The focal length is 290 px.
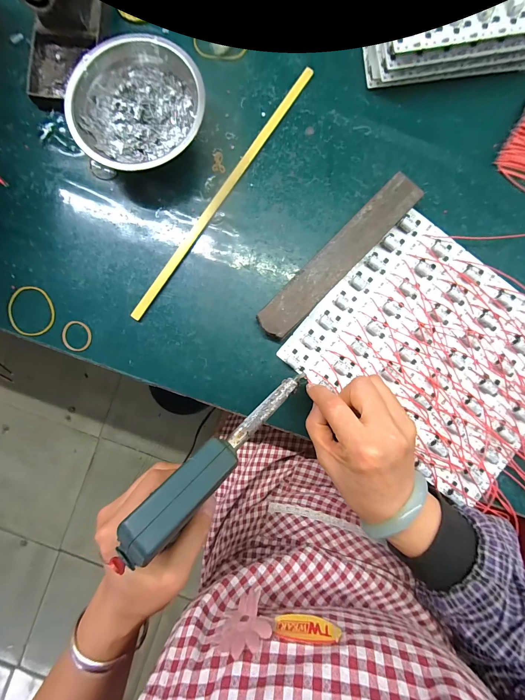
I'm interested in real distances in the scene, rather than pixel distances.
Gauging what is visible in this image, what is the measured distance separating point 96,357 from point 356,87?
1.285 feet

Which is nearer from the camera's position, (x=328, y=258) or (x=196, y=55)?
(x=328, y=258)

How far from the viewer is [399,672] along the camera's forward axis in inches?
6.32

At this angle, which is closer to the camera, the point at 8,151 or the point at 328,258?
the point at 328,258

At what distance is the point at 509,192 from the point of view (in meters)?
0.303

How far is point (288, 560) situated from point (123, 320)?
0.883ft

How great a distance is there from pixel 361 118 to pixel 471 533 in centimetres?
40.6

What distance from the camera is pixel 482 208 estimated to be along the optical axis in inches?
11.94

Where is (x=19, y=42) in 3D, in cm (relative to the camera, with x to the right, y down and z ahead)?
(-26.7, -33.8, 32.3)

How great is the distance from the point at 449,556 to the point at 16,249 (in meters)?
0.490

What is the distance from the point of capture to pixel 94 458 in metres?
1.017

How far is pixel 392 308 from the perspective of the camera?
287 mm

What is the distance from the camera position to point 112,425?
104.7 cm

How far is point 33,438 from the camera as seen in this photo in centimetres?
100.9

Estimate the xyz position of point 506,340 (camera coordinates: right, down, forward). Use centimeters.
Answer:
(24.0, -1.0, 28.9)

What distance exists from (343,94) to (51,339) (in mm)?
397

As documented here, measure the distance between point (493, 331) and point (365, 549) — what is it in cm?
25.2

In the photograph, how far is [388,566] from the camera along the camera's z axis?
278 mm

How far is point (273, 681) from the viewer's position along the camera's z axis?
0.157m

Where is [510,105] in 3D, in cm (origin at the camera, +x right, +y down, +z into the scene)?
(25.5, -25.2, 30.2)
